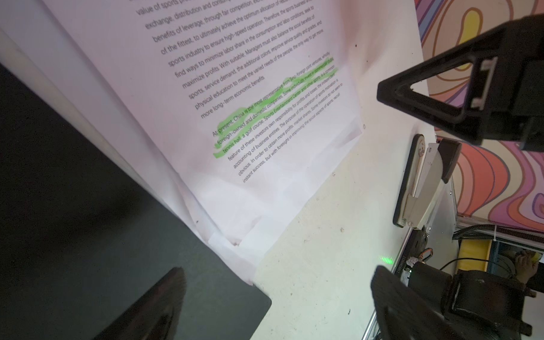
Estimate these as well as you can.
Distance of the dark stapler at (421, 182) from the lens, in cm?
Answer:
32.8 centimeters
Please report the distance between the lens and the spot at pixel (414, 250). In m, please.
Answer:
0.382 meters
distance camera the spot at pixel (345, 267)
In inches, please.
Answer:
10.2 inches
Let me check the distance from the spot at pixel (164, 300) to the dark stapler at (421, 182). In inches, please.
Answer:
15.1 inches
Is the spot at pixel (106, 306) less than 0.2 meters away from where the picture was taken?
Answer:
yes
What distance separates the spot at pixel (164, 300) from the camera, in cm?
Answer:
8.0 centimeters
